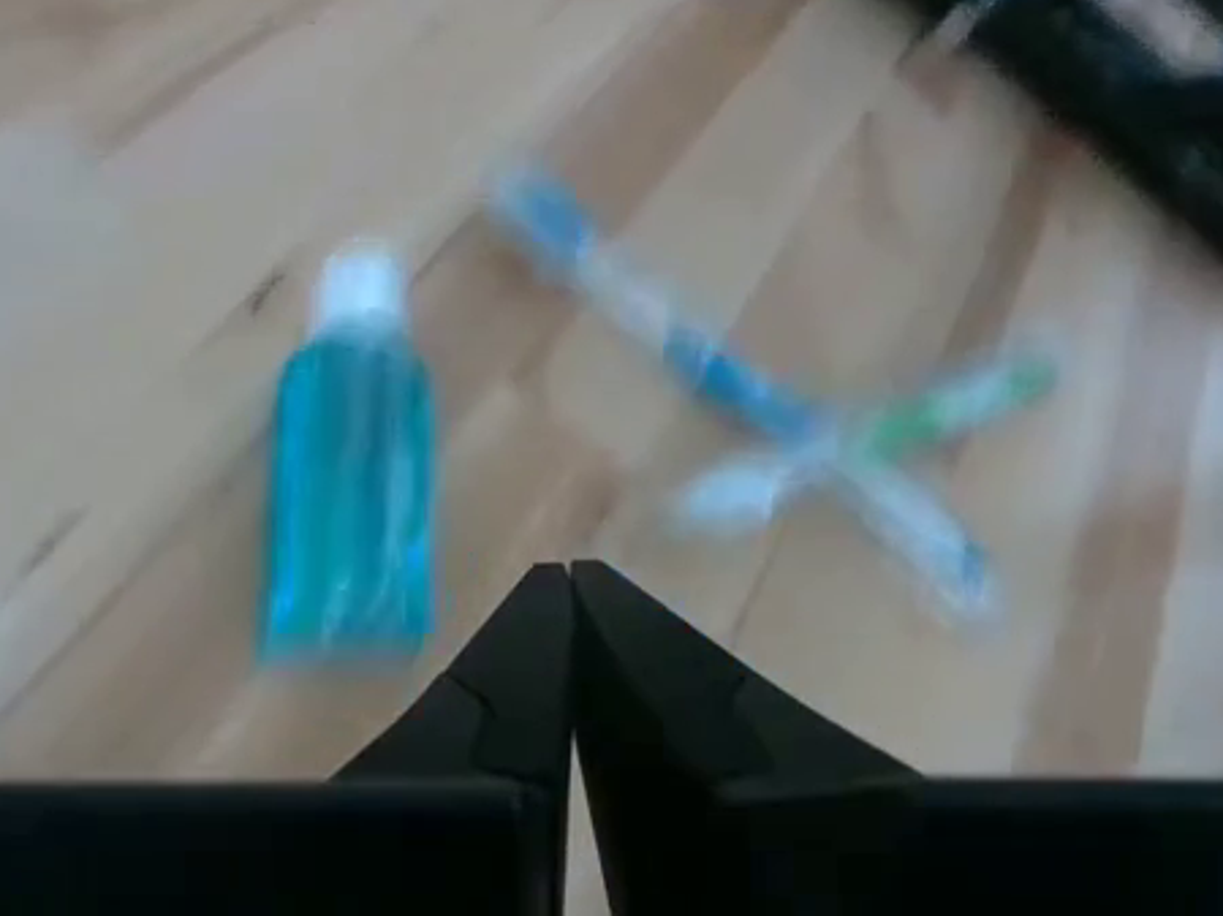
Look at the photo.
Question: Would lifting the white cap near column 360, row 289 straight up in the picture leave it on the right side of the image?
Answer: no

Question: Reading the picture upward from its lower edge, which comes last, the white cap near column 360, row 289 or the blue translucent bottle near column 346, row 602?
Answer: the white cap

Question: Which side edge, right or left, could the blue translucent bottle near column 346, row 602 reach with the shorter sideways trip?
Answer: left

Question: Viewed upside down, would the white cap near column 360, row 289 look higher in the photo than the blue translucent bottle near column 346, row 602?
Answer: no

